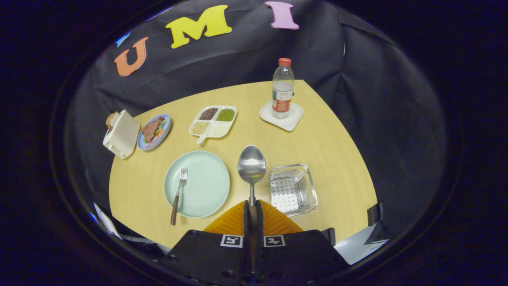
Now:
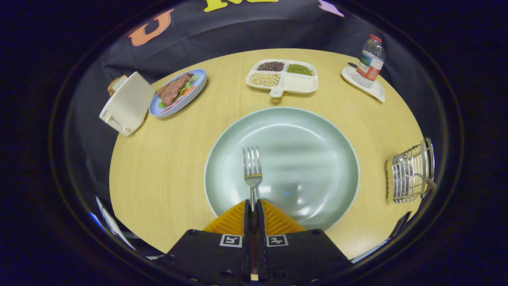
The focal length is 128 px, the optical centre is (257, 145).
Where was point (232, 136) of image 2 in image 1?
[176, 166]
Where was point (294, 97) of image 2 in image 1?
[214, 140]
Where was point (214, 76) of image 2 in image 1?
[176, 120]
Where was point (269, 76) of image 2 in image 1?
[203, 124]
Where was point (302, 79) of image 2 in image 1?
[222, 124]
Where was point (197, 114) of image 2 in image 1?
[164, 151]
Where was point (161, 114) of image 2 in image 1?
[145, 148]
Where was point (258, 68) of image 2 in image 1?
[200, 116]
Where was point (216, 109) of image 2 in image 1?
[173, 148]
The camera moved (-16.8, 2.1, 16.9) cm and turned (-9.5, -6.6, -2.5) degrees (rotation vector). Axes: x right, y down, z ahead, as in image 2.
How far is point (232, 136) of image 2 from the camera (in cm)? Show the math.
In image 1: (176, 166)
Lens distortion: too large to triangulate
Depth ≈ 18.5 cm
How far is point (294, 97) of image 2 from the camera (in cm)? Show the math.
In image 1: (214, 140)
Lens distortion: too large to triangulate
Depth ≈ 23.5 cm
